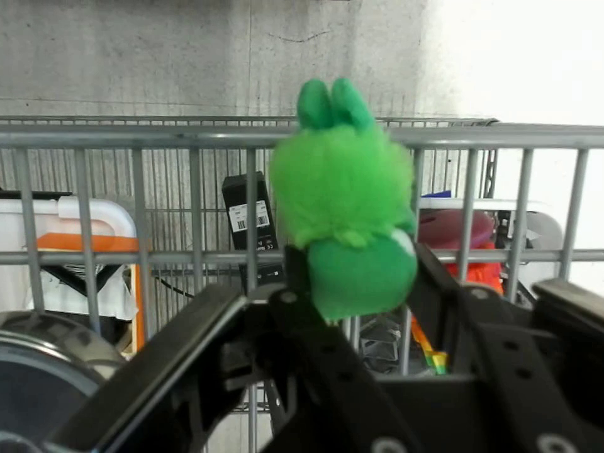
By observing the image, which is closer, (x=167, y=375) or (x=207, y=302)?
(x=167, y=375)

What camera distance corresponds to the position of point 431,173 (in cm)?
92.0

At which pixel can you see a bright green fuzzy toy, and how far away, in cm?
[343, 189], 15.3 cm

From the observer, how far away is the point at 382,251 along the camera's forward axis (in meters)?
0.152

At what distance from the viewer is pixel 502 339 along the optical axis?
0.105 meters

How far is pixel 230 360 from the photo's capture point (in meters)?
0.101

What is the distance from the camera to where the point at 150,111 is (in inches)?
33.24

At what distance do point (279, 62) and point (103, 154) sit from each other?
0.372m

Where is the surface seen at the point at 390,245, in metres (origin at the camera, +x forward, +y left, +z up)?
(0.154, -0.029, -0.006)

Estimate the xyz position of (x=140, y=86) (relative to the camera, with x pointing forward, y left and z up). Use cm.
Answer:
(83.2, 29.5, 25.6)

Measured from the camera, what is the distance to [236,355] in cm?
10.3

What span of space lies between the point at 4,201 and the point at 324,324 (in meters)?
0.623

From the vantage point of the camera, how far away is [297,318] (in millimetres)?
122

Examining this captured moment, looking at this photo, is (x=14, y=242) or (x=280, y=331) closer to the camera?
(x=280, y=331)

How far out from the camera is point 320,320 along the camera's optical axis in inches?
4.65

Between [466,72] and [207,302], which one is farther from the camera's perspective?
[466,72]

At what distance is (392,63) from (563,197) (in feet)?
1.446

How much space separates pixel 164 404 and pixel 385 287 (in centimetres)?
8.4

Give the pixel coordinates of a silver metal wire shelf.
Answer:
(160, 136)
